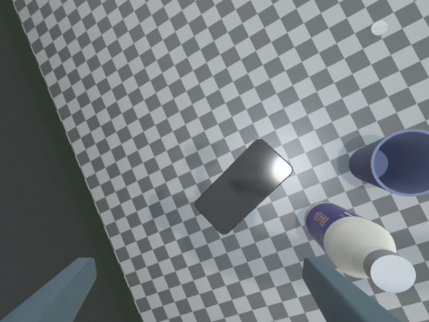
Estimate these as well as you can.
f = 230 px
[INFO] the coin at (378, 28) horizontal side vs hand: Right
[INFO] jaw alignment to the cup at (395, 162): Right by 27.1cm, up by 0.2cm
[INFO] distance from fingertips to the bottle at (359, 246): 18.4cm
[INFO] wrist frame vert delta from the tool axis to the coin at (378, 28): Up by 18.5cm
[INFO] fingertip plane to the phone at (243, 186): 27.2cm
